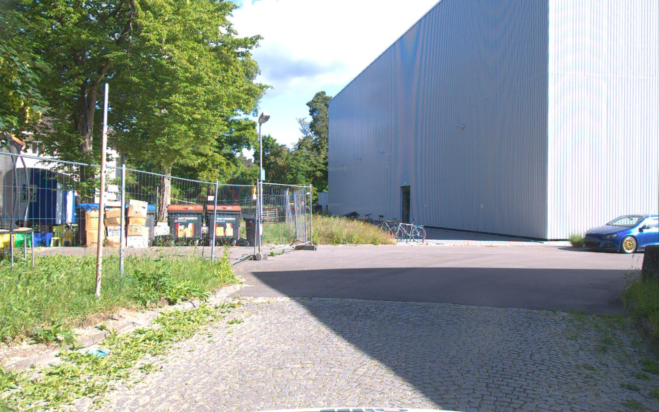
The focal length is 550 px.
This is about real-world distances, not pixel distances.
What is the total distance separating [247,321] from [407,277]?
15.9ft

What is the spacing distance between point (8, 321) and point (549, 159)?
2315 cm

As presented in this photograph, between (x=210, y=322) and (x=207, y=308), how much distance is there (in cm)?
101

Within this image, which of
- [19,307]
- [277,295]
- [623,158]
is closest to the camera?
[19,307]

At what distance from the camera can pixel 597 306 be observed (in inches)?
343

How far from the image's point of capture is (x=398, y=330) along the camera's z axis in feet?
22.2

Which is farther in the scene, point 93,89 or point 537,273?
point 93,89

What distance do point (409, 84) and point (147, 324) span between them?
37.6 m

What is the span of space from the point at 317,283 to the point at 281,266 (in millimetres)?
3093

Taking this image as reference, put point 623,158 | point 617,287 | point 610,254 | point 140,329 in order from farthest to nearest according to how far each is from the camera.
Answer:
point 623,158 → point 610,254 → point 617,287 → point 140,329

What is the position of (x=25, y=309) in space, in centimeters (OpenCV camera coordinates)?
(-345, 113, 617)

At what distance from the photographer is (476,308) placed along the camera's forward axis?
8128mm

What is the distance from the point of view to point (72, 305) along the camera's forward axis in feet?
22.0

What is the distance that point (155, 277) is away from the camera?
822 centimetres

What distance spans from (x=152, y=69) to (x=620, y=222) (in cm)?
1804

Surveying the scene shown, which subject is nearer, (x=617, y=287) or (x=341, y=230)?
(x=617, y=287)

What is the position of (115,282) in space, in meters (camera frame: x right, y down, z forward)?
(-3.07, 1.06, 7.77)

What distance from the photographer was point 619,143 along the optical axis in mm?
25459

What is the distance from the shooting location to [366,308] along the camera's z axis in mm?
8097

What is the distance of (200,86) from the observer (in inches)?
774

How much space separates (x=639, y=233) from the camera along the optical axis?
2005 centimetres

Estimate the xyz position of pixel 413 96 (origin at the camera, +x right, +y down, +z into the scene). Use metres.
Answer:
(5.90, -7.53, 41.49)
